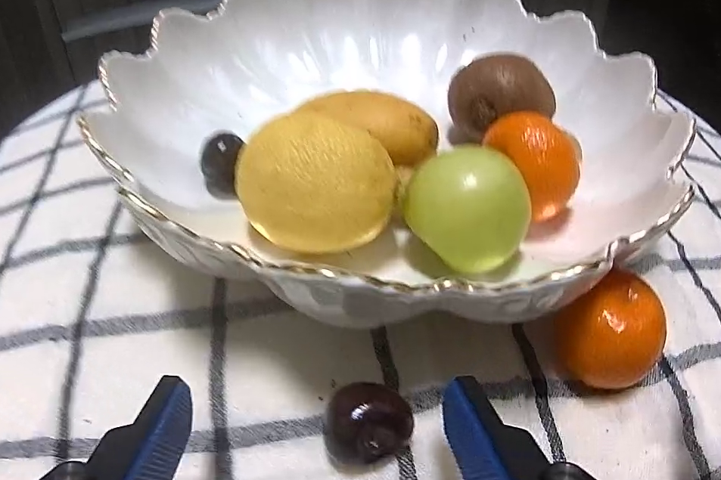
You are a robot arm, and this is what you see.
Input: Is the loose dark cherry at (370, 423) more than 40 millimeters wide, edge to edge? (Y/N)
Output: N
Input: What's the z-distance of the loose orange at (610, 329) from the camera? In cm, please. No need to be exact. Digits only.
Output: 13
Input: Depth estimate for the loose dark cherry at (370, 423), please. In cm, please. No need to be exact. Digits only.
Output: 13
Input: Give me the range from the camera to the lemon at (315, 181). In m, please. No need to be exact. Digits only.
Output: 0.16
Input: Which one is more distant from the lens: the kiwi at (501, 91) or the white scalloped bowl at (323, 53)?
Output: white scalloped bowl
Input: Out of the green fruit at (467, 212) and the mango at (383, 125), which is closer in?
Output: green fruit
